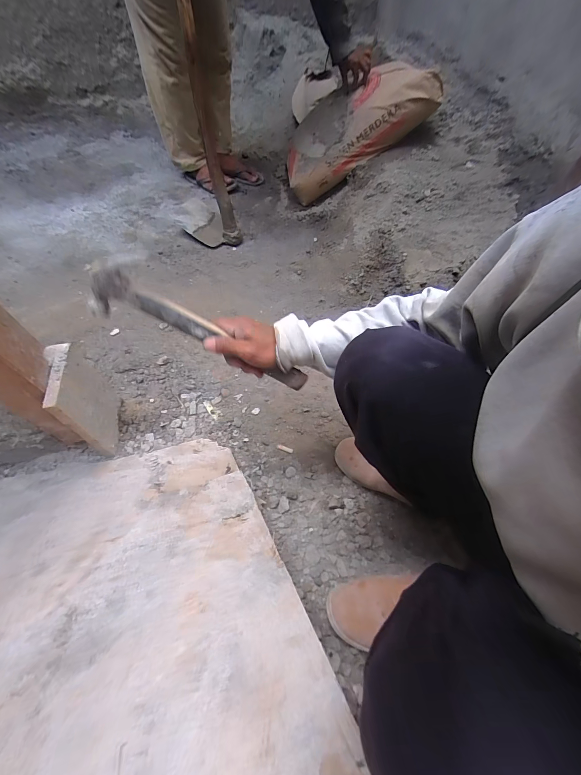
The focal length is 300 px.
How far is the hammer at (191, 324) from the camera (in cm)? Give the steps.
Opposite edges: (94, 265), (296, 390)
Actual size parallel to the image plane ≈ 32.7 cm
Size in pixels = √((296 - 94)² + (390 - 265)²) = 238 px
Depth = focal length × actual size / size in pixels = 300 × 32.7 / 238 = 41.2 cm
